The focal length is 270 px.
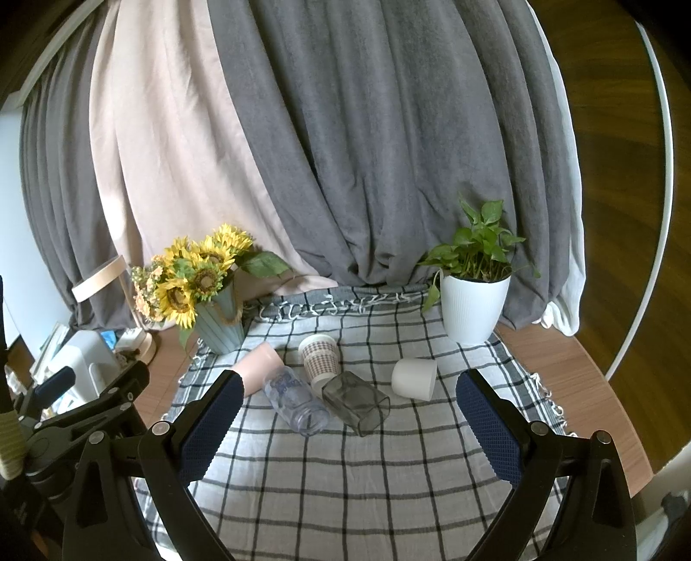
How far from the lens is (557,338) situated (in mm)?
453

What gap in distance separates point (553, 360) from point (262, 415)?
57.0 centimetres

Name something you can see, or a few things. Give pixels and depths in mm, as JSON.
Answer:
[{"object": "checked paper cup", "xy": [319, 360], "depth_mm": 442}, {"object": "smoky grey square cup", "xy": [359, 401], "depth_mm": 364}, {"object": "sunflower vase", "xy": [217, 328], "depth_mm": 522}, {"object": "checked cloth", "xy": [345, 483], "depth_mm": 299}, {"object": "pink cup", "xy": [260, 362], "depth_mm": 448}, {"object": "white plant pot", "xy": [473, 307], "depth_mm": 437}]

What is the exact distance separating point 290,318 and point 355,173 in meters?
0.380

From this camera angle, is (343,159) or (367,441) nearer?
(367,441)

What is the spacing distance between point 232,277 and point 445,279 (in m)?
0.425

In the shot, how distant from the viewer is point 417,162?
49.8cm

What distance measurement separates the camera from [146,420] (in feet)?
1.316

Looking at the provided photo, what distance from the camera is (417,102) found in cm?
42.2

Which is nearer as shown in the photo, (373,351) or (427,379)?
(427,379)

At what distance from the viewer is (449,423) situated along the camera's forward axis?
35.5 centimetres

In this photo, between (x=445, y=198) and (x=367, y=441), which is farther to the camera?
(x=445, y=198)

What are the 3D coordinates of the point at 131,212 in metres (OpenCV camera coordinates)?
(-0.620, -0.240, 0.541)

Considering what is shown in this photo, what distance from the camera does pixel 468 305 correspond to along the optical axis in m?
0.439

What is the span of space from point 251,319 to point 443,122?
2.083 feet

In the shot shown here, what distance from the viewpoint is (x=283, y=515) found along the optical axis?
10.15 inches

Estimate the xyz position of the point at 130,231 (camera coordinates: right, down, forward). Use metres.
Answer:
(-0.633, -0.189, 0.564)

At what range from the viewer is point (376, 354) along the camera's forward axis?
51.6 centimetres
